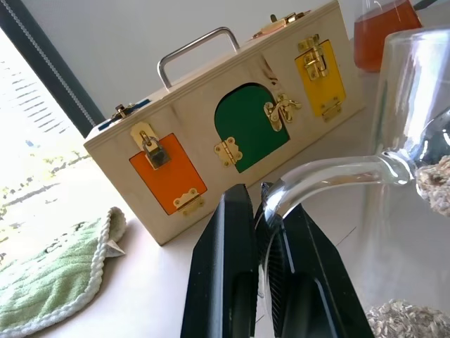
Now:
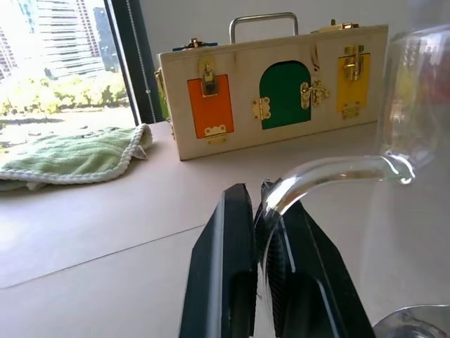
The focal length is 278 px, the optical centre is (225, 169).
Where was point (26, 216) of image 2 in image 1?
out of view
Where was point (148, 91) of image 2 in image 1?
hidden
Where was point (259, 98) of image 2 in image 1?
[221, 143]
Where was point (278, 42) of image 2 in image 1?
[218, 72]
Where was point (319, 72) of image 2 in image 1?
[279, 84]
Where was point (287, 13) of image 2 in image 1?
[219, 29]
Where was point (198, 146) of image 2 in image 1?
[173, 222]
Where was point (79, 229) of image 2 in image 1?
out of view
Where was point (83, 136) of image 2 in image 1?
[46, 251]
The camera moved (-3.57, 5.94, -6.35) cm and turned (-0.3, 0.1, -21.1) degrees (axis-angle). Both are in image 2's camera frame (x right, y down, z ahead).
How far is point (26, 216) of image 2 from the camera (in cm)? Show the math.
Match in image 1: out of view, so can't triangulate
Estimated depth ~ 27.8 cm
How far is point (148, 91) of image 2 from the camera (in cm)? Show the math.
Match in image 1: hidden, so can't triangulate
Estimated depth ~ 73.3 cm
